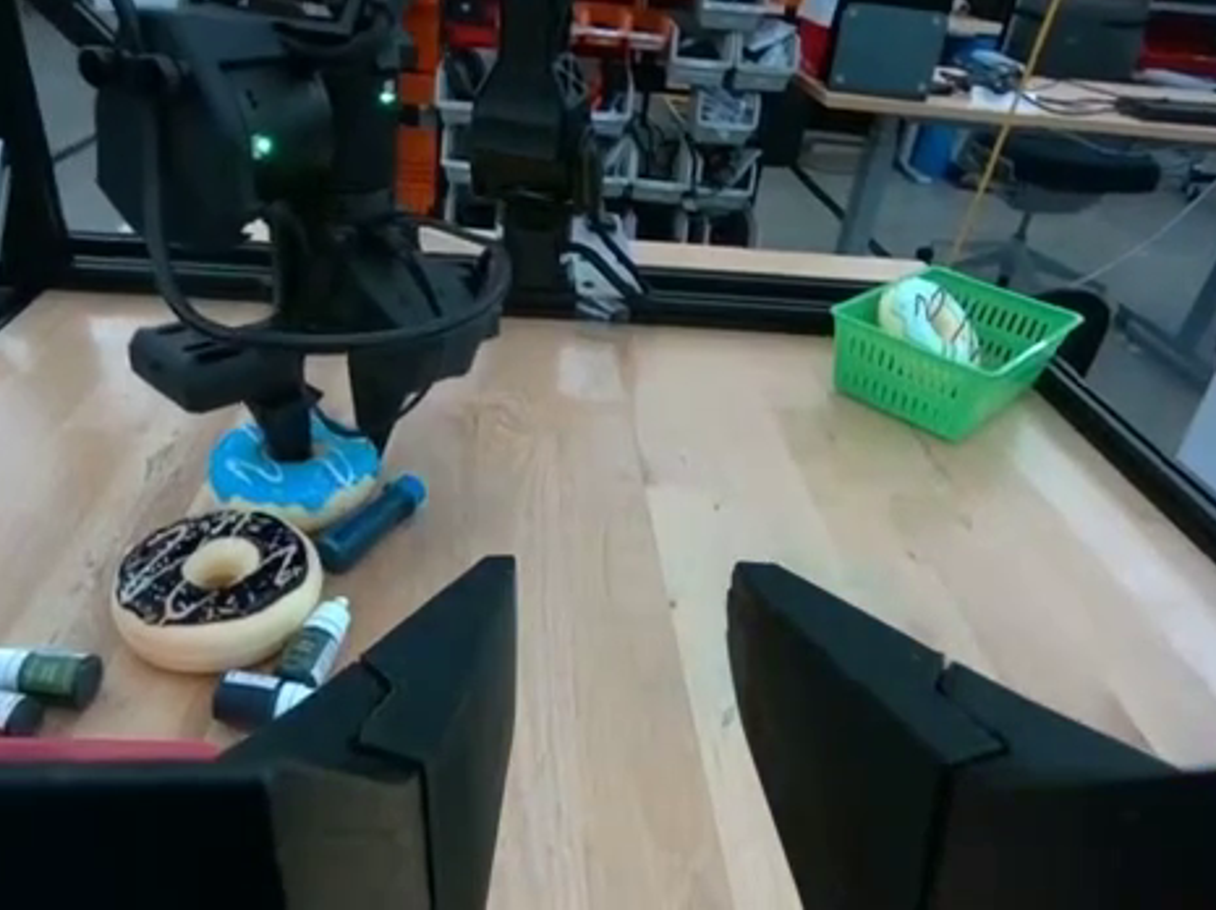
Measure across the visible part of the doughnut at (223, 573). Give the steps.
Real size: about 8.0 cm
Opposite edges: (113, 590), (317, 590)
Apparent size = 317 - 113 = 204 px
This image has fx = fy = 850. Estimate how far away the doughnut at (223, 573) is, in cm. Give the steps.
Depth = focal length * real size / apparent size = 850 * 8.0 / 204 = 33.3 cm
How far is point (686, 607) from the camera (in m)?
0.387
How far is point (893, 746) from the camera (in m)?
0.065
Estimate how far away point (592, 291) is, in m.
0.631
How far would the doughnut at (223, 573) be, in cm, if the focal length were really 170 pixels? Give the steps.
Depth = focal length * real size / apparent size = 170 * 8.0 / 204 = 6.7 cm
